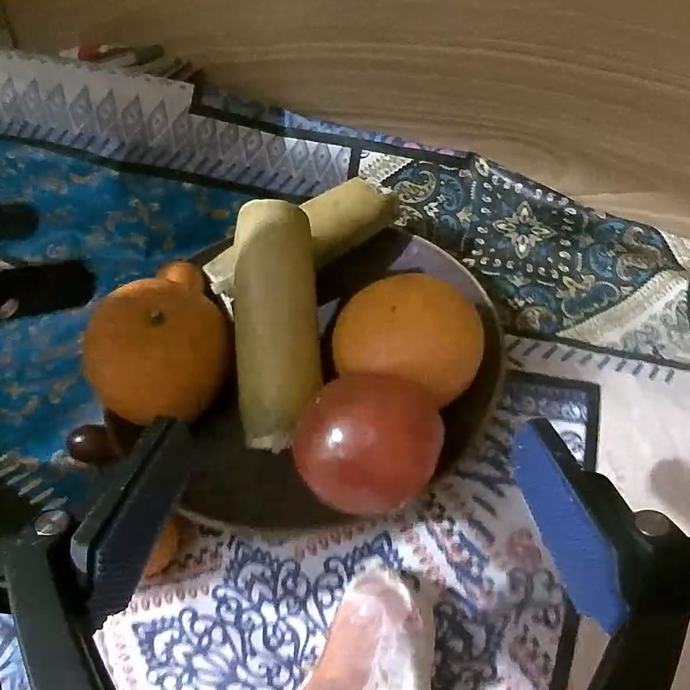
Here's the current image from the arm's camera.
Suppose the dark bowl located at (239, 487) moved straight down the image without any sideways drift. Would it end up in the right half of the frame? no
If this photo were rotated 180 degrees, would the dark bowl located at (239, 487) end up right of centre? yes
